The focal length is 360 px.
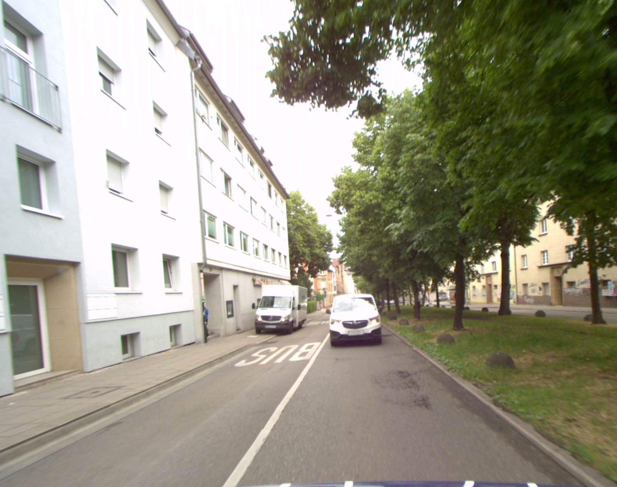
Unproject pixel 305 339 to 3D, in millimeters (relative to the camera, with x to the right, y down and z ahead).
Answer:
(-84, 4384, 15900)

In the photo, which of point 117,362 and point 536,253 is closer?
point 117,362

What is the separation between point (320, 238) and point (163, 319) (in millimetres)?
34249

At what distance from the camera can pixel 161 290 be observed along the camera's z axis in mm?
13304

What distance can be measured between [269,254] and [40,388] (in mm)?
21652

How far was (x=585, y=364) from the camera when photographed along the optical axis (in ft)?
18.4

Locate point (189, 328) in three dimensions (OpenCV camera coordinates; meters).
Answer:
(-4.84, 3.57, 15.01)

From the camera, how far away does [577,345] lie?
25.0ft

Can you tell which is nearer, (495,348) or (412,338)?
(495,348)

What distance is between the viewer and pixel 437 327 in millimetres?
14896

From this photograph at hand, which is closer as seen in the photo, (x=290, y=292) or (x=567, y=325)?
(x=567, y=325)

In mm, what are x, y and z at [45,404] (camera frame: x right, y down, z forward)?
(-4950, 3070, 6991)

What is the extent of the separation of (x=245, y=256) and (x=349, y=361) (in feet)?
47.4

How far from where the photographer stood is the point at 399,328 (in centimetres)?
1587

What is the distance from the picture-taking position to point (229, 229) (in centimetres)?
2147

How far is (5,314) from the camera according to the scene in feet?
24.8

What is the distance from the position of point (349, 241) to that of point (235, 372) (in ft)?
64.0

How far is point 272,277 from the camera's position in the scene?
97.4 ft

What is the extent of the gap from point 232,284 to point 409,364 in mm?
13262

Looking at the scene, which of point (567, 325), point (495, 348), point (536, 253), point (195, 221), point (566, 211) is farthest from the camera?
point (536, 253)

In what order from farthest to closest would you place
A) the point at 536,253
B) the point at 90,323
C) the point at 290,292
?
the point at 536,253 → the point at 290,292 → the point at 90,323

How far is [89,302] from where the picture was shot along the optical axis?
9803 millimetres

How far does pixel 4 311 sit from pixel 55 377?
237 cm
